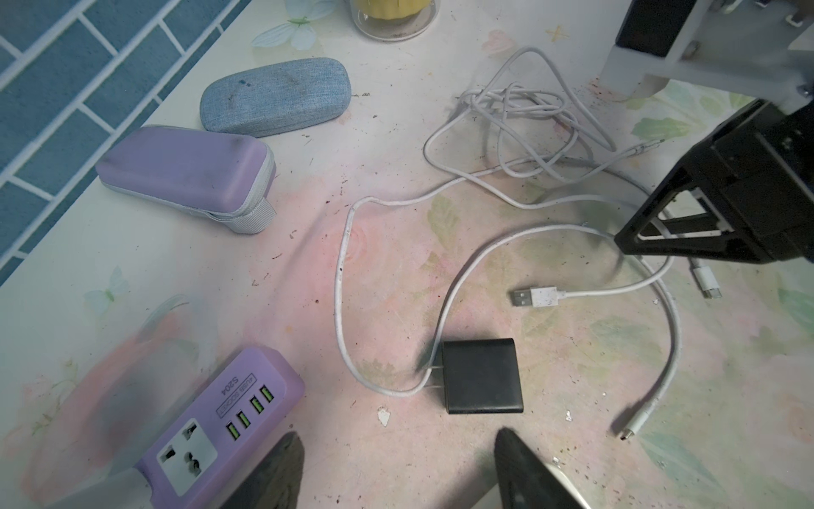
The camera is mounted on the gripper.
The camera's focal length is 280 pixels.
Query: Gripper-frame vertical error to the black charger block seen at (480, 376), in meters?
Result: down: 0.060 m
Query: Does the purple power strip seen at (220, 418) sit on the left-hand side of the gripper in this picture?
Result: yes
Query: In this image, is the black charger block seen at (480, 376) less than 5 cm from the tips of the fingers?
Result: no
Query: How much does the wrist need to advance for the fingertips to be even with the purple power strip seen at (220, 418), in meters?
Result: roughly 0.073 m
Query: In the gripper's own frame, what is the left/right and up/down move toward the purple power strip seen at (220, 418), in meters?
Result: left: 0.125 m, then down: 0.088 m
